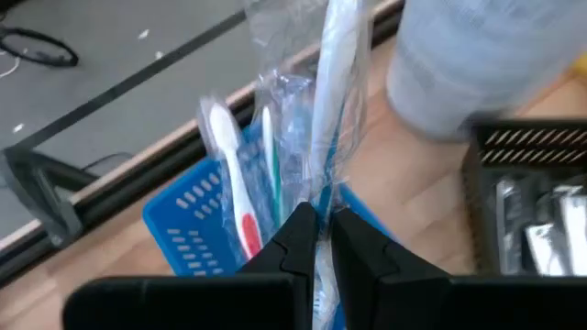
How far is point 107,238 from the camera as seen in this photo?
24.6 centimetres

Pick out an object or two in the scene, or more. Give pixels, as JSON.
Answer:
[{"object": "wrapped toothbrush", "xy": [335, 101]}]

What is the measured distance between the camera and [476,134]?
0.617 ft

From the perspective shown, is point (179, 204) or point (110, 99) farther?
point (110, 99)

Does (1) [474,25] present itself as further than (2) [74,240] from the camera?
No

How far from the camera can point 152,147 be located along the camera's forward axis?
254mm

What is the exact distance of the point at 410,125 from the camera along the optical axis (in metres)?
0.248

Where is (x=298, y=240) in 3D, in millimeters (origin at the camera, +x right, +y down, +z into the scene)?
(1, 18, 75)

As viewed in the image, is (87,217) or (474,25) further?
(87,217)

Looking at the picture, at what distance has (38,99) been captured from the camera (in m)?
1.389

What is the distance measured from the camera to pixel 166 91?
1.327m

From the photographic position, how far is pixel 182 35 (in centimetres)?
143.0

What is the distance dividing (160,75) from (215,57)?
27.1cm

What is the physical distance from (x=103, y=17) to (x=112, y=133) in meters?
0.706

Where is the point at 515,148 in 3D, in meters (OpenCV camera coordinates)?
(0.156, -0.013, 0.210)

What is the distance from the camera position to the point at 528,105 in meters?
0.247

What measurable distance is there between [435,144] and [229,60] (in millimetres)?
1268

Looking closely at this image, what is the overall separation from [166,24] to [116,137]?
626 mm
